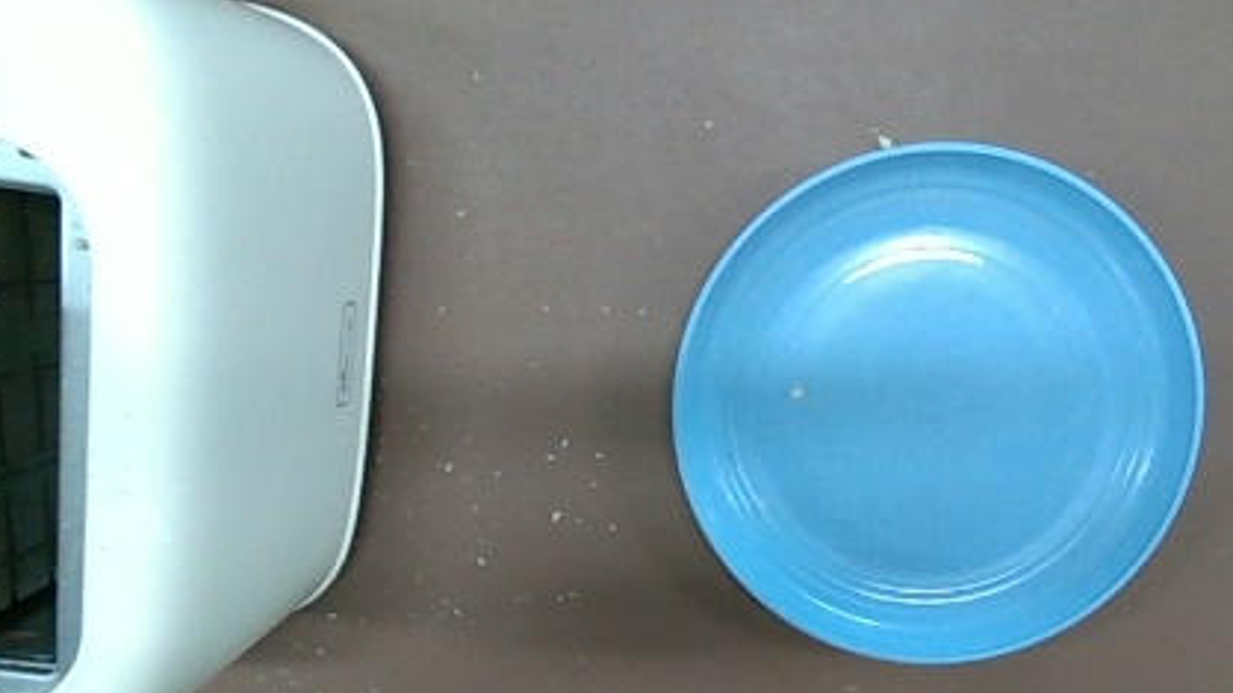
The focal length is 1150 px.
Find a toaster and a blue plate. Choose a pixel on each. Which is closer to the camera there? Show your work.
Toaster: pixel (181, 337), depth ≈ 29.0 cm
Blue plate: pixel (942, 405), depth ≈ 44.6 cm
Compare the depths: 29.0 < 44.6
Answer: toaster
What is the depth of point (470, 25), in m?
0.423
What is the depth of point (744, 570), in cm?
44.3
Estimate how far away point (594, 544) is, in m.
0.464
